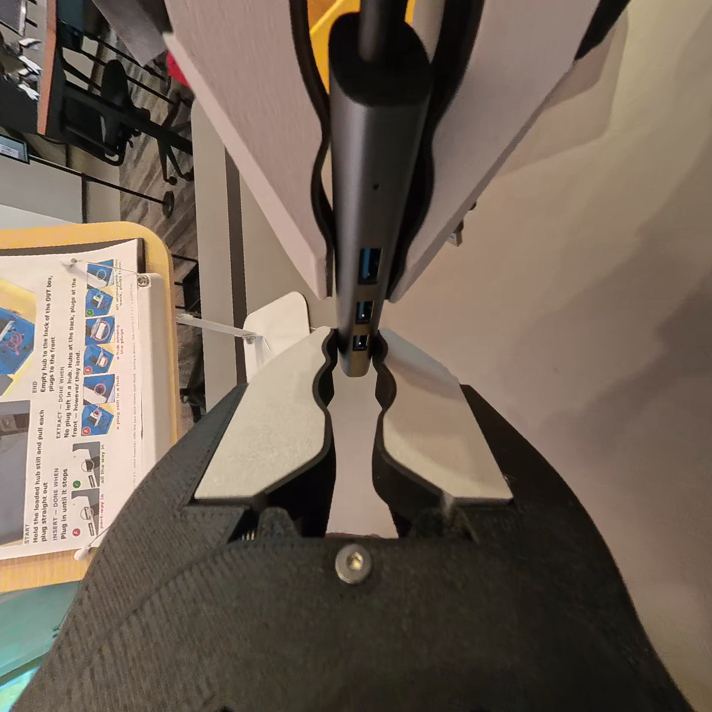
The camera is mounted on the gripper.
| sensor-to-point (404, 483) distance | 2.6 inches |
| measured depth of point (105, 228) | 12.2 inches |
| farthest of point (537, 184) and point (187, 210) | point (187, 210) |
